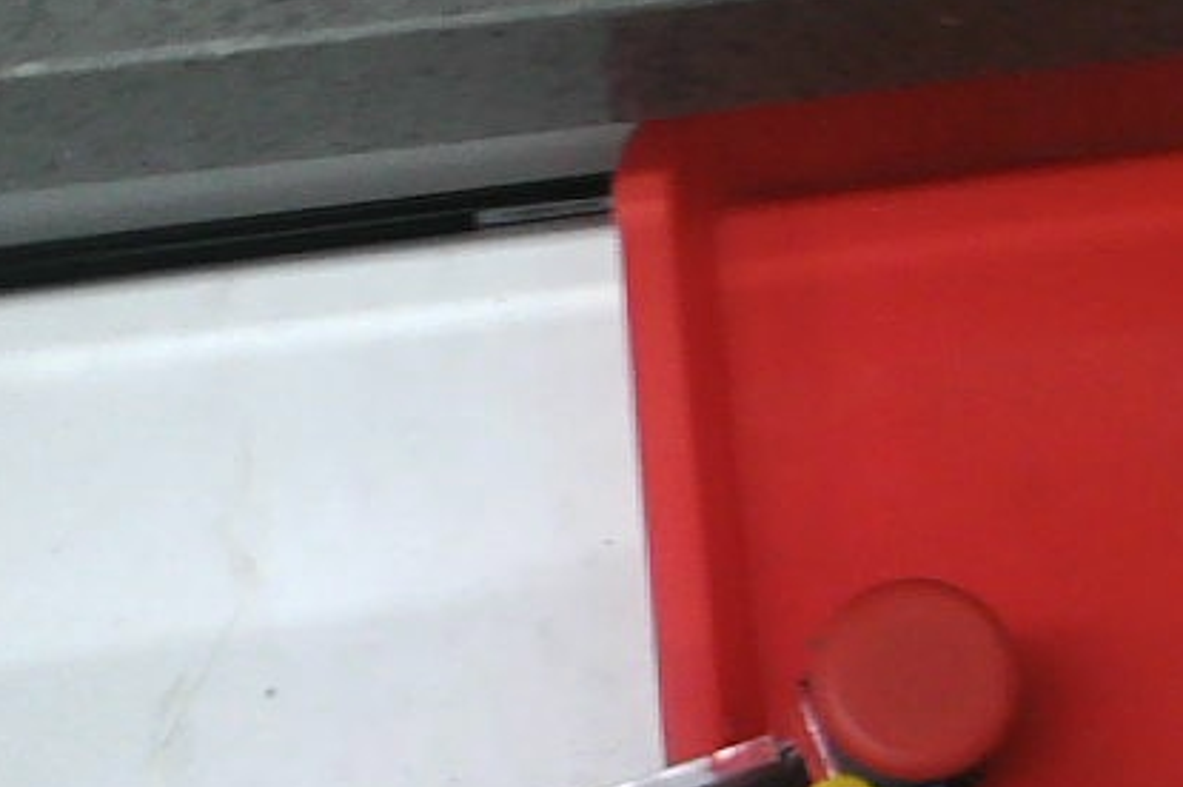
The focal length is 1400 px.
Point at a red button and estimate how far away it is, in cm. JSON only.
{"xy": [916, 682], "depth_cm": 25.5}
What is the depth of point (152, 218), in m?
0.370
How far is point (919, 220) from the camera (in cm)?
36.9
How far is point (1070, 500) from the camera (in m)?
0.342
